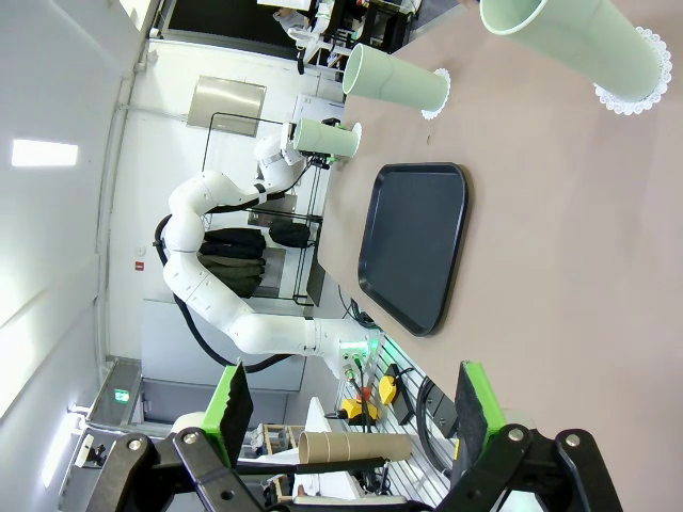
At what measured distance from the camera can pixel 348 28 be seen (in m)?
2.758

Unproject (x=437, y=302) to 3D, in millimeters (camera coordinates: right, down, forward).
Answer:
(137, 49, 555)

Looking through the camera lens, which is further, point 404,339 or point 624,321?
point 404,339

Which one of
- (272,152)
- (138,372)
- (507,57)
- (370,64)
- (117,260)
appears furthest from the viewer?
(138,372)

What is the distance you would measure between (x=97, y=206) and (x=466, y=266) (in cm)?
402.3

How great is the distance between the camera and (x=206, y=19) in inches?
139.38

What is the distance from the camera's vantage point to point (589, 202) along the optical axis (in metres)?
0.315

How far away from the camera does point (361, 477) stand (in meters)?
1.033

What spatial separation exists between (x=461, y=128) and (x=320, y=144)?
50.9 cm

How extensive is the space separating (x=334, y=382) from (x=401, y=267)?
9.795 ft

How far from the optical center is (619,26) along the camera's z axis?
191 mm

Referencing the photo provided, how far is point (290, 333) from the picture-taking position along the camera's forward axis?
1022 millimetres

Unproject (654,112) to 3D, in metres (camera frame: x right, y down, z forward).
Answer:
(0.271, -0.137, 0.237)

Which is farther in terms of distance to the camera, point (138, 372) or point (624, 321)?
point (138, 372)

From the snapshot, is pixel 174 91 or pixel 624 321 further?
pixel 174 91

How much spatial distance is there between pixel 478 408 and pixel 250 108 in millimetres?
4394

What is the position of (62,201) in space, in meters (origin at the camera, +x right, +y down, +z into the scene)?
(-2.403, -0.582, 2.641)

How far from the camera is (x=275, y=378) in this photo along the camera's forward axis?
14.812ft

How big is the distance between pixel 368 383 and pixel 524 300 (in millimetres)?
730

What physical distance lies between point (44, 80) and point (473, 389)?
10.224ft

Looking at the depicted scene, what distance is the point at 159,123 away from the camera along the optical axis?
3.690m

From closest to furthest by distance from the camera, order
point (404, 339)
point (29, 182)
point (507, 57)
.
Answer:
point (507, 57)
point (404, 339)
point (29, 182)

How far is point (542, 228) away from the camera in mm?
374
